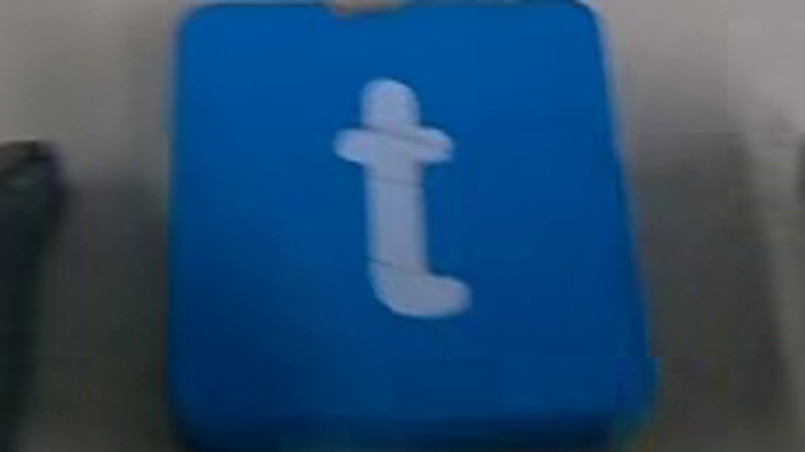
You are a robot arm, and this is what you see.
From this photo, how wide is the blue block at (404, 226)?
roughly 3.0 centimetres
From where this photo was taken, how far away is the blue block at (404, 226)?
It's about 9.2 centimetres away.
